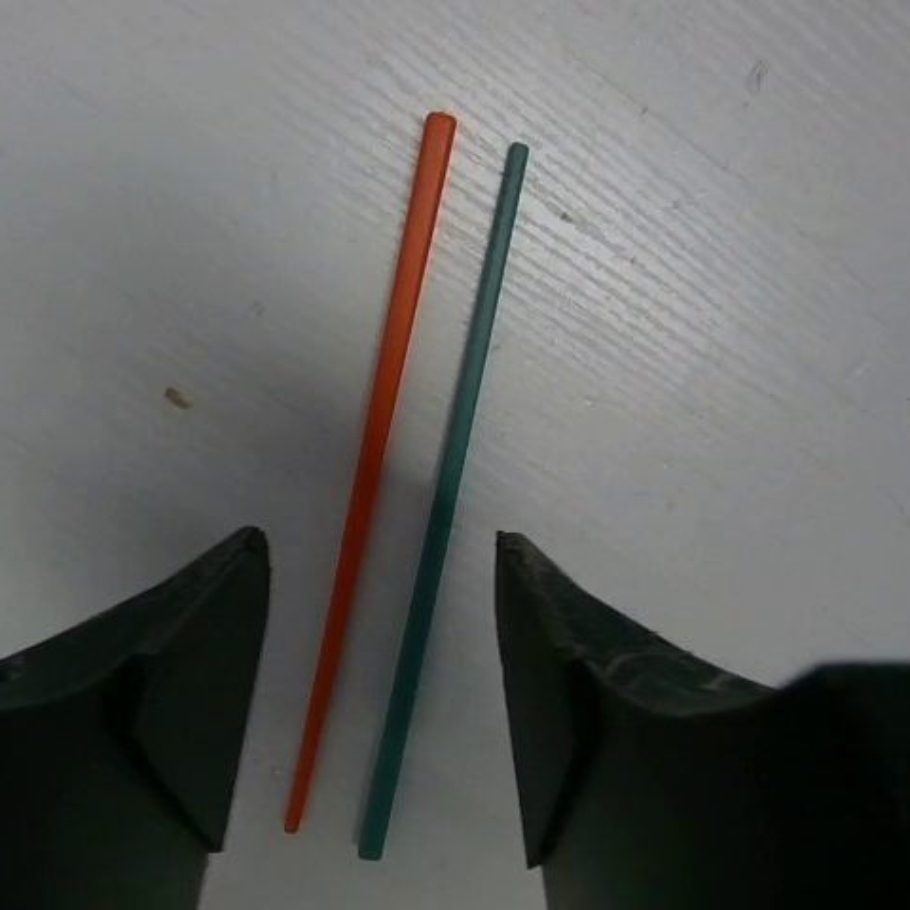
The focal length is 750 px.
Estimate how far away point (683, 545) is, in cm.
19.0
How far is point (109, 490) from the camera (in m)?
0.186
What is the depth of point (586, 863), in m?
0.071
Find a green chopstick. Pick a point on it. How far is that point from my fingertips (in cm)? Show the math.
Where the fingertips would meet: at (379, 546), depth ≈ 14.9 cm
Green chopstick: at (389, 759), depth ≈ 20.2 cm
Ahead = object depth − fingertip depth = 20.2 − 14.9 = 5.3 cm
Right of the fingertips ≈ 0.1 cm
Down from the fingertips ≈ 6.4 cm
Total distance = √(ahead² + right² + down²) = √(5.3² + 0.1² + 6.4²) = 8.3 cm
